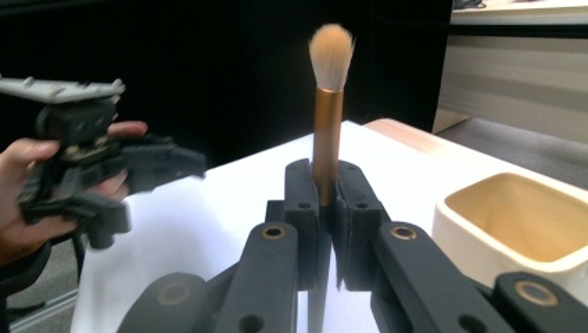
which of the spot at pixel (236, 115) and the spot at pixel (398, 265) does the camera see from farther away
spot at pixel (236, 115)
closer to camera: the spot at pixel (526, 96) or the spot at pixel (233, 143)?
spot at pixel (233, 143)
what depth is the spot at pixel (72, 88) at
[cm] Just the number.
25
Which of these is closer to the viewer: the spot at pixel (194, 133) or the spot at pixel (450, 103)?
spot at pixel (194, 133)
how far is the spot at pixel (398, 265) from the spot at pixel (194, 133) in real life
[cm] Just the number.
89
